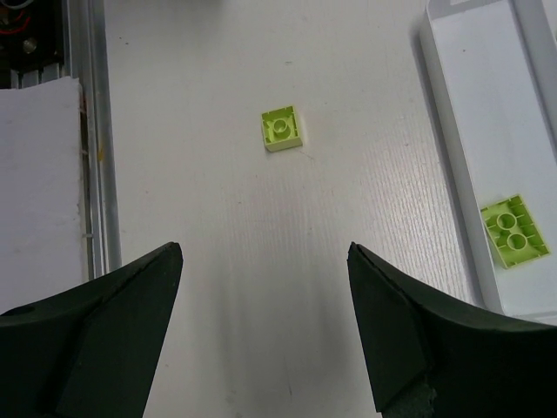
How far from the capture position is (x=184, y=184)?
1.116 ft

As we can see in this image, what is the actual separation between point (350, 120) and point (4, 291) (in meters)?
0.406

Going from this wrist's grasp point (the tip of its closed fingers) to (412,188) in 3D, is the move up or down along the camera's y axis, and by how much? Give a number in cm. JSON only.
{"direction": "up", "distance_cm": 3.8}

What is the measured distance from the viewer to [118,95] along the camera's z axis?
37.4cm

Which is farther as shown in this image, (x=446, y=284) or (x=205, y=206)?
(x=205, y=206)

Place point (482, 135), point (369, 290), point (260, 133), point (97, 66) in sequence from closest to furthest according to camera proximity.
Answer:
point (369, 290) → point (482, 135) → point (260, 133) → point (97, 66)

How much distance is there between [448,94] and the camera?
0.844ft

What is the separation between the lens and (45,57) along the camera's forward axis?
1.304 ft

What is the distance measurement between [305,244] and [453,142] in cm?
14.6

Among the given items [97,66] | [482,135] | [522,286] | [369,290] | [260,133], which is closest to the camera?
[369,290]

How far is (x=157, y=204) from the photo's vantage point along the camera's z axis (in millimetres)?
344

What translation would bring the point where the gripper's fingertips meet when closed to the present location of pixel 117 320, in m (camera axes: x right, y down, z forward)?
(-0.037, 0.012, -0.058)

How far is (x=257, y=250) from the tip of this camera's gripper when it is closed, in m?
0.165

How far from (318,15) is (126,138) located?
23.4 cm

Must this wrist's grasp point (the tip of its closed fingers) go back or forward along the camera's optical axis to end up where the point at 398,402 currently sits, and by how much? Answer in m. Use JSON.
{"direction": "back", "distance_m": 0.060}

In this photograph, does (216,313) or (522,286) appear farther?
(216,313)

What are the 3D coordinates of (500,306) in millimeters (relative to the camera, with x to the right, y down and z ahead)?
(153, 64, 232)

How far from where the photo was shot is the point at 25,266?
0.366 meters

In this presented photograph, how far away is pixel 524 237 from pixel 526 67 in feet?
0.475

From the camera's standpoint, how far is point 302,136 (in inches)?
12.49

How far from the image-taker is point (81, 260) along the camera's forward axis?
351 millimetres

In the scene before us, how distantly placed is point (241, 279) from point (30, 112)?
323mm

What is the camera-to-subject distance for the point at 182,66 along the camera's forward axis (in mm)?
360

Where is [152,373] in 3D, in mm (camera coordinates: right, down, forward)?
(-44, 56, 118)

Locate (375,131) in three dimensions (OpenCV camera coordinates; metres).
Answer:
(0.086, -0.073, 0.302)

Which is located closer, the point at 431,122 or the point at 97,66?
the point at 431,122
